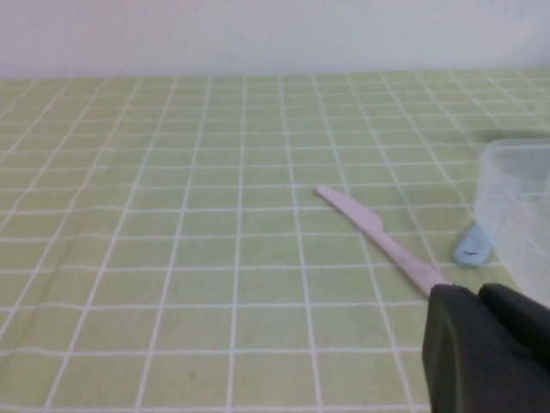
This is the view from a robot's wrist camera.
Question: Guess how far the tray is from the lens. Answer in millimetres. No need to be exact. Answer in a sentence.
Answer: The depth is 354 mm.

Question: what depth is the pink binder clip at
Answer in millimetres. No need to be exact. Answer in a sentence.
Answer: I don't see the pink binder clip anywhere in the frame.

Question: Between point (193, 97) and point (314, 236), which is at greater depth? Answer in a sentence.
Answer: Point (193, 97) is farther.

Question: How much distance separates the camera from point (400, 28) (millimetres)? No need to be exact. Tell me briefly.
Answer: 741 mm, roughly.

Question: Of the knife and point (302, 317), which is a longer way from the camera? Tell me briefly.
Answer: The knife, I'd say.

